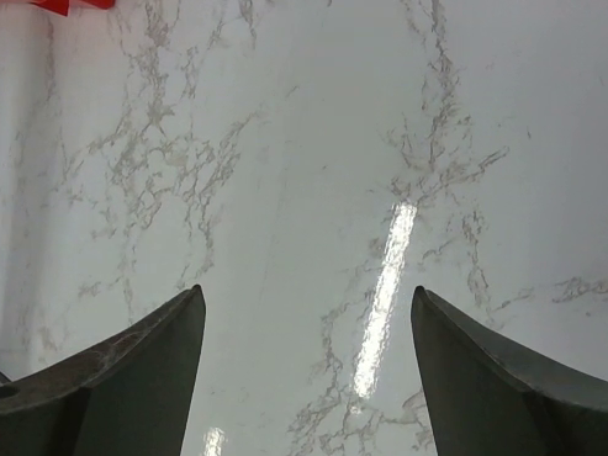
### Depth estimate for the surface at <340, 365>, please. (Unit: centimeters)
~32.7 cm

### the depth at the surface at <454, 24> (centimeters)?
~28.6 cm

### Looking at this photo, what's the depth of the surface at <476, 131> (centimeters)?
~27.9 cm

